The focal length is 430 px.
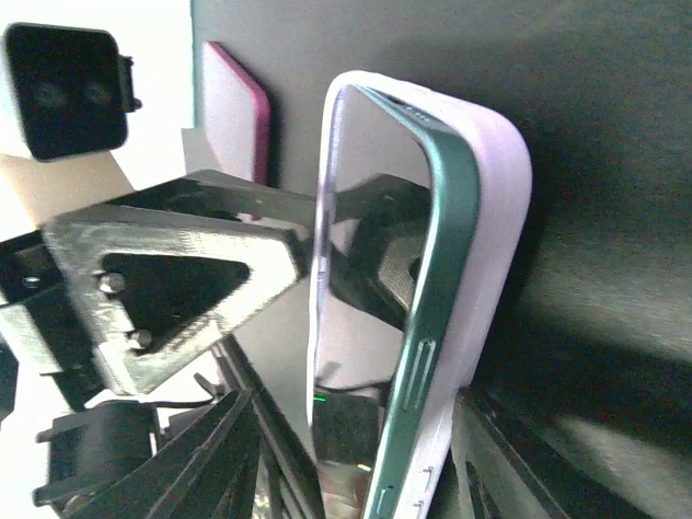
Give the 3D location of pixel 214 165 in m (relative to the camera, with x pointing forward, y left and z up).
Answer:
(0.375, 0.116, 0.082)

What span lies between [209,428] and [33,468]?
344mm

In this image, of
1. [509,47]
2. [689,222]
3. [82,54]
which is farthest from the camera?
[82,54]

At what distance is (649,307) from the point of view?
66mm

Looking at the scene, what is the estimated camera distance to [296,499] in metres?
0.277

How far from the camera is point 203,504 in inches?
2.46

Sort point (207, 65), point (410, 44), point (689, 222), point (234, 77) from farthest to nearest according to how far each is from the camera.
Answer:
point (207, 65), point (234, 77), point (410, 44), point (689, 222)

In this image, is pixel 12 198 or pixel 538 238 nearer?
pixel 538 238

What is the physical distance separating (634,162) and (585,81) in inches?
0.63

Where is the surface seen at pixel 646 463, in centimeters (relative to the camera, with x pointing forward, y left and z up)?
(7.0, -5.0, -3.4)

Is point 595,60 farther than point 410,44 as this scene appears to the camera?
No

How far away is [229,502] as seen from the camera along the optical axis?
3.04 inches

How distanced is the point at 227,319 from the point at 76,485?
27.0 cm

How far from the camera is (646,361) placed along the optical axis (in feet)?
0.223

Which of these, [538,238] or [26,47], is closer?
[538,238]

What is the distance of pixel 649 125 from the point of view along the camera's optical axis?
0.063 m

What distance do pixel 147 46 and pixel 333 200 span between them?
1.849 ft

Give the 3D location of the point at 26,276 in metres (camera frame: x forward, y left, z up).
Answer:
(0.140, 0.106, -0.006)

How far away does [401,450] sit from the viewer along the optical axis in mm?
100

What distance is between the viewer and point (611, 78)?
67 mm

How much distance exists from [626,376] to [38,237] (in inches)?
6.91

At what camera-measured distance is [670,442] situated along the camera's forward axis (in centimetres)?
6.6

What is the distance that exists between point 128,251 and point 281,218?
0.179 ft
